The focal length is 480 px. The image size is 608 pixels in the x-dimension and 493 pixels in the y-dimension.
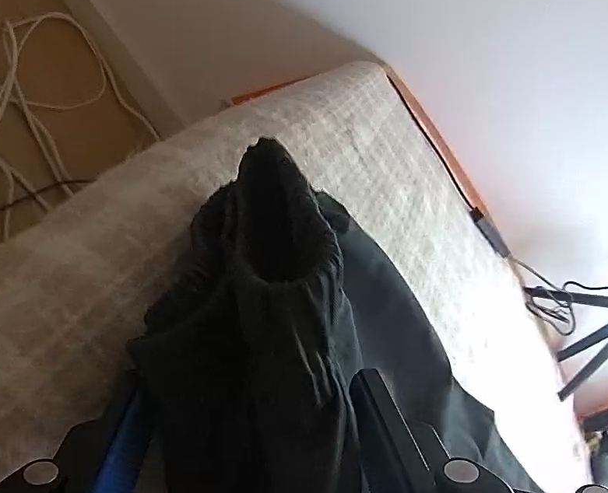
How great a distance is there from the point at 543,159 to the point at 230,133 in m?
0.455

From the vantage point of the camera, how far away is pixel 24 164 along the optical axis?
52.7 cm

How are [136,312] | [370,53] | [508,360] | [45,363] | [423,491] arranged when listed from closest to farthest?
[423,491] → [45,363] → [136,312] → [508,360] → [370,53]

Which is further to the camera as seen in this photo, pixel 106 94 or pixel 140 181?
pixel 106 94

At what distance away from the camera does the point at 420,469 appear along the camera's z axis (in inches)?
2.97

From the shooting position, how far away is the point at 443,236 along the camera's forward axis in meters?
0.354

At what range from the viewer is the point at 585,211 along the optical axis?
0.524 metres

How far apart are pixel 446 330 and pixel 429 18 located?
1.208 feet

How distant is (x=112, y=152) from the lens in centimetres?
65.8

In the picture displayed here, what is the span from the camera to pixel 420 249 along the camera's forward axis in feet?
0.989

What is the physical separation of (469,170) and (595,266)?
217 mm

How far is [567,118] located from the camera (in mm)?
481

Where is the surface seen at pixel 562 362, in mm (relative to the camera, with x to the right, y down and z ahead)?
(400, 173, 644)

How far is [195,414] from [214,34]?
0.600 metres

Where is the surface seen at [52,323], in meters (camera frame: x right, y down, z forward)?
(-0.059, 0.018, 0.101)

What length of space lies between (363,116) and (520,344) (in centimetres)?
27.3

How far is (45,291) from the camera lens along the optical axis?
4.11 inches

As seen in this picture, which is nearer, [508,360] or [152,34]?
[508,360]

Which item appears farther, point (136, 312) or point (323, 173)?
point (323, 173)

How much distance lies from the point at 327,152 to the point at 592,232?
0.454 m

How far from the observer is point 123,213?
13.5 cm

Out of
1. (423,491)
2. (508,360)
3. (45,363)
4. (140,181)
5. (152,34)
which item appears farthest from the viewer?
(152,34)

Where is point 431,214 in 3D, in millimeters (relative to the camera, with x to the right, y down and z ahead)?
(97, -24, 354)
